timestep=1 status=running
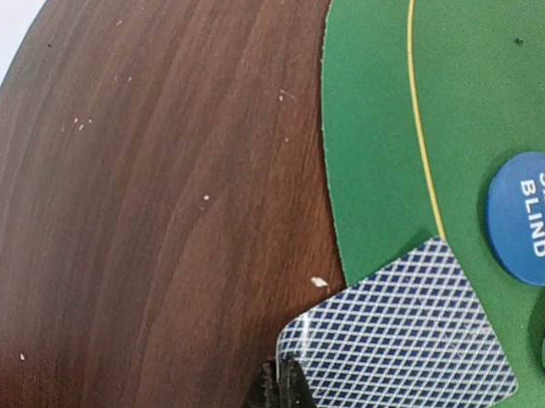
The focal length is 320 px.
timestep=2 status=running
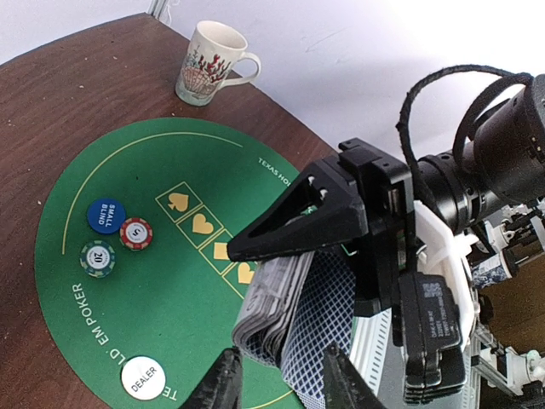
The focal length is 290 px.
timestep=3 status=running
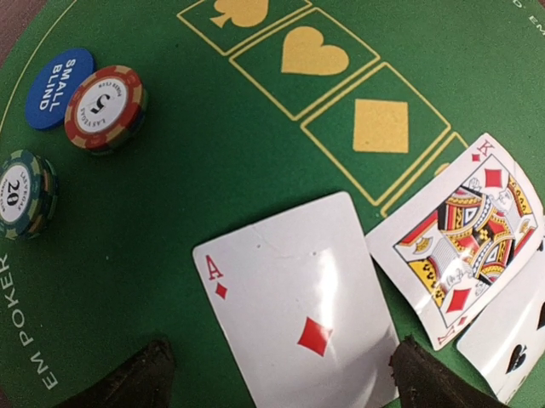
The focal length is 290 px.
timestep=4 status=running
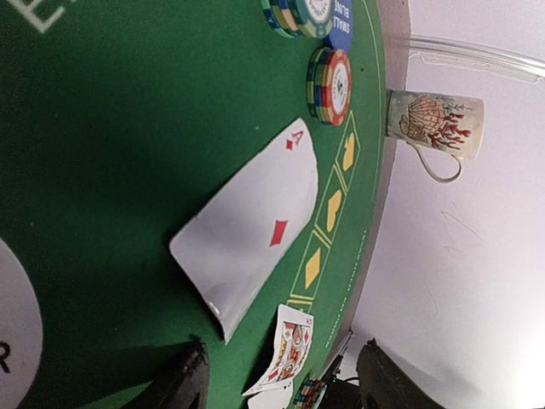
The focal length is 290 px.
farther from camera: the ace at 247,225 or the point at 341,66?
the point at 341,66

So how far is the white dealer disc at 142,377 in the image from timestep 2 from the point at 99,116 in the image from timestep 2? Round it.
37 centimeters

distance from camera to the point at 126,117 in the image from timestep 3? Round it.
10 centimeters

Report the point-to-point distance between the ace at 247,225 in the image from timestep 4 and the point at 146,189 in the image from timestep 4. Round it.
4 centimeters

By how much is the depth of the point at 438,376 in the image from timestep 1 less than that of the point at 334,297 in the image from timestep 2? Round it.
7 centimeters

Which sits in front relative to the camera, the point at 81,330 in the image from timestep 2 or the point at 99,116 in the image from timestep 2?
the point at 81,330 in the image from timestep 2

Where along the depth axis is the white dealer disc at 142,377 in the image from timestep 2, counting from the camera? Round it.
24 centimeters

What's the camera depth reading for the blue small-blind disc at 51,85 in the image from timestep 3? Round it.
11 centimeters

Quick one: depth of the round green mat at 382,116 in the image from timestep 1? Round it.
11 centimeters

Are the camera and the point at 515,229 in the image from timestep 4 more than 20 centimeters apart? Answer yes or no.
yes

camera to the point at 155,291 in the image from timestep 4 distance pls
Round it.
7 centimeters

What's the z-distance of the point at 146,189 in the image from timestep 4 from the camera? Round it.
6 centimeters

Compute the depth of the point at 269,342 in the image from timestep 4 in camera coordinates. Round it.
15 centimeters

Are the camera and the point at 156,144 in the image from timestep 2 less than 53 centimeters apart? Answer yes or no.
yes

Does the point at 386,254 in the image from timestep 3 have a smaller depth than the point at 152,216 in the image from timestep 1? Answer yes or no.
yes

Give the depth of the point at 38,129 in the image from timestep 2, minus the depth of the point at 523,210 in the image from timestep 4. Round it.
-18 centimeters

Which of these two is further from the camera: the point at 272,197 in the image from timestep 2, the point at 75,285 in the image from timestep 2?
the point at 272,197 in the image from timestep 2

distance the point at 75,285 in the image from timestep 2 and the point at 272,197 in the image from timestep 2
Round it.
32 centimeters

